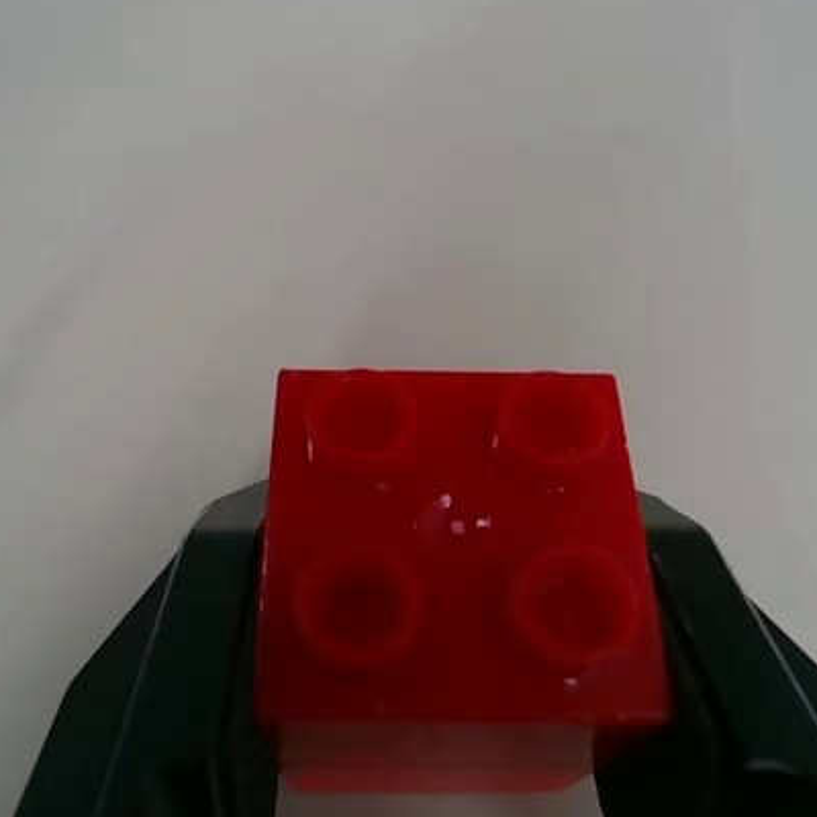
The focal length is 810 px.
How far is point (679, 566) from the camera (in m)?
0.070
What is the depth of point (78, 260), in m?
0.131
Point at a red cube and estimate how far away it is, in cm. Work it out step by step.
Pixel: (458, 636)
Opposite edges: (262, 581), (650, 581)
Apparent span = 650 − 262 = 388 px
Physical span ≈ 3.2 cm
Depth = focal length × physical span / apparent span = 810 × 3.2 / 388 = 6.7 cm
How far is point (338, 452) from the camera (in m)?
0.069
